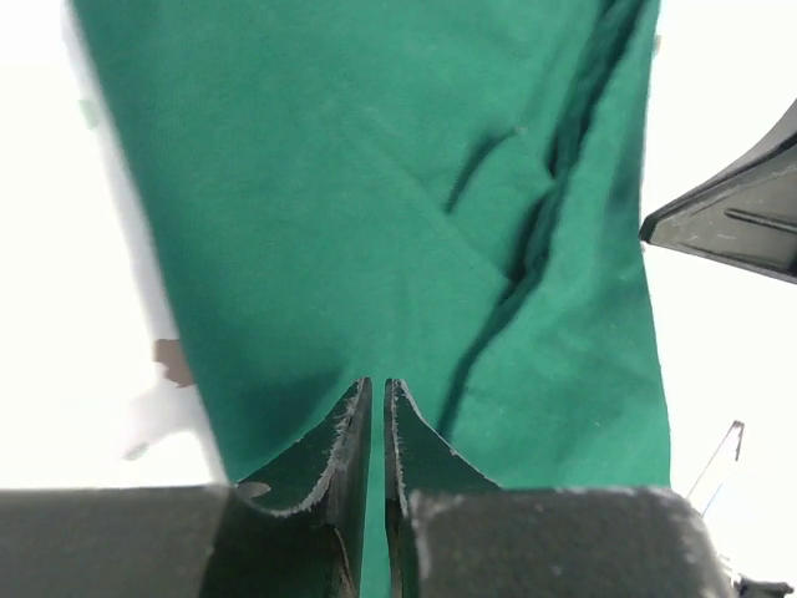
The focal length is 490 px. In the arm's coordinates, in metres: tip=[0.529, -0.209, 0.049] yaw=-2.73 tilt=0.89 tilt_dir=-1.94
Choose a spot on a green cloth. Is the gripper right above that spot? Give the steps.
Green cloth: at (389, 189)
Going straight down, the gripper lands at: (334, 360)
Gap right in the image ≈ 0.026 m
Gap up in the image ≈ 0.056 m
Image right, in the arm's axes = (cos(yaw), sin(yaw)) = (cos(-2.73), sin(-2.73)) = (-0.916, -0.400)
Image up, in the arm's axes = (-sin(yaw), cos(yaw)) = (0.400, -0.916)
Move = gap right * image right + gap up * image up = 0.026 * (-0.916, -0.400) + 0.056 * (0.400, -0.916) = (-0.001, -0.062) m
Target = tip + move = (0.529, -0.209) + (-0.001, -0.062) = (0.528, -0.271) m
Distance to move = sqrt((-0.001)^2 + (-0.062)^2) = 0.062 m
Lined up (within 0.02 m)? 0.062 >= 0.02, so no
